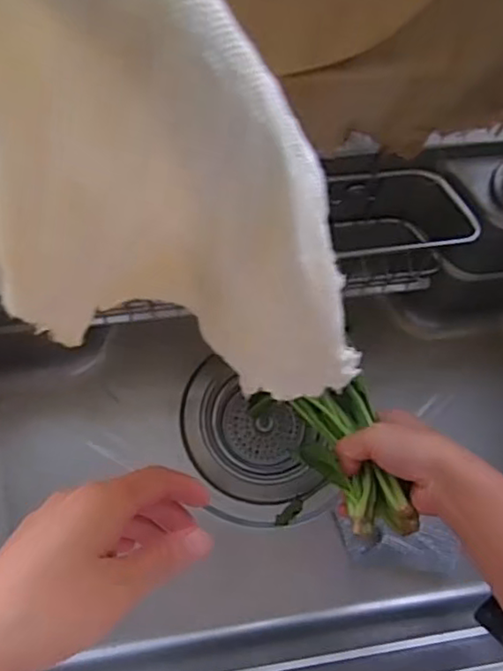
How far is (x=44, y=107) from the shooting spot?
157 millimetres

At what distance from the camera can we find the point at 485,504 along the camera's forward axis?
0.372m

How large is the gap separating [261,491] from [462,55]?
438mm

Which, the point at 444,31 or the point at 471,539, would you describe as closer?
the point at 471,539

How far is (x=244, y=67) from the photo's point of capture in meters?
0.162

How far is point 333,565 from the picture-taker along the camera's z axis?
781mm

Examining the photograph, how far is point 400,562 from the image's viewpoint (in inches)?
24.68

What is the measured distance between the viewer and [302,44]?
416mm

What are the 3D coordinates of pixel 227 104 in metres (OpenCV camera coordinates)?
(-0.005, -0.050, 0.162)

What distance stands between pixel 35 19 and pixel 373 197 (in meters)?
0.491

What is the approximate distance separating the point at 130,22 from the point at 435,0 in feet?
1.057

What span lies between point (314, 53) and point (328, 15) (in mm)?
21

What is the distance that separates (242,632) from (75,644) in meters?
0.414

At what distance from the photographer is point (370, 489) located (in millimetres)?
453

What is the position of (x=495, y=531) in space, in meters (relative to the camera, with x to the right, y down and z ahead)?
(0.150, 0.121, 0.363)

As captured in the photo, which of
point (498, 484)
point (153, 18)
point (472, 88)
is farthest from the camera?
point (472, 88)

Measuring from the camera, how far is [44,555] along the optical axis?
0.249m

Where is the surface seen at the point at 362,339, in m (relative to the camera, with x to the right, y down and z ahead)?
(0.130, 0.012, 0.743)

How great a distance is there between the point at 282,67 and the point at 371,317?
1.206 ft

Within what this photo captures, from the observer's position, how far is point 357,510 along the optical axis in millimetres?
446

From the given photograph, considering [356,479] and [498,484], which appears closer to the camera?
[498,484]

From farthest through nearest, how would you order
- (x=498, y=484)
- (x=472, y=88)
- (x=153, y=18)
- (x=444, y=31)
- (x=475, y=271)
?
(x=475, y=271) > (x=472, y=88) > (x=444, y=31) > (x=498, y=484) > (x=153, y=18)
